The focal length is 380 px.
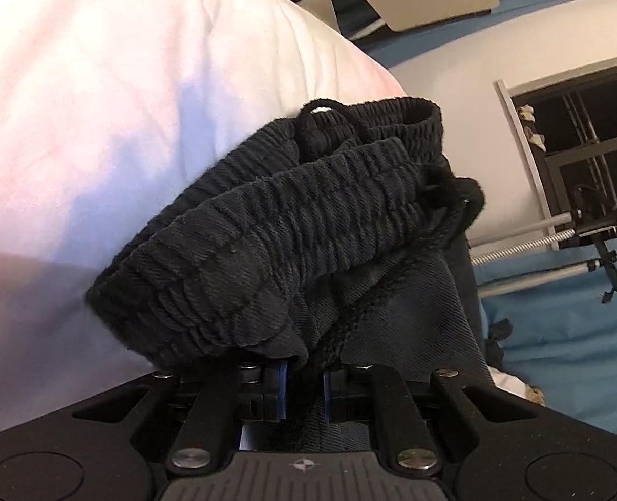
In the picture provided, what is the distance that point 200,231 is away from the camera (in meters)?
0.109

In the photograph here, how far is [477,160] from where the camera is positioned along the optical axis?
140.7 centimetres

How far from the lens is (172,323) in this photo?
0.350 ft

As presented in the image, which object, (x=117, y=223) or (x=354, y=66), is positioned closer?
(x=117, y=223)

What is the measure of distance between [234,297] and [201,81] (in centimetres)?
13.1

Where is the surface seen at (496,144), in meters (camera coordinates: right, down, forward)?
(0.748, -0.423, 1.364)

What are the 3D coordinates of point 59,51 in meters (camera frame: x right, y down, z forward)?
(-0.095, -0.077, 0.110)

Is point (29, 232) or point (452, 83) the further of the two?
point (452, 83)

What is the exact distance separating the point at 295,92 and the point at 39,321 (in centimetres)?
22.0

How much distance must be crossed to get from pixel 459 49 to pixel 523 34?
12.09 inches

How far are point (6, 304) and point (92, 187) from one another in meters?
0.052

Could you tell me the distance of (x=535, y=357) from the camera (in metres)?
1.249

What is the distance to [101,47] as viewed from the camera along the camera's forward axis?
0.422 feet

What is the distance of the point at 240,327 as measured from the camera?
0.107 metres

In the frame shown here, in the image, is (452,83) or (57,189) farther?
(452,83)

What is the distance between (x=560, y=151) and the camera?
1321mm

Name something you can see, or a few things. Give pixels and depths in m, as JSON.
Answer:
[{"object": "wide white quilted bedcover", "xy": [53, 118], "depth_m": 0.109}]

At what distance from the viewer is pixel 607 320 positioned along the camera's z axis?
1.098m
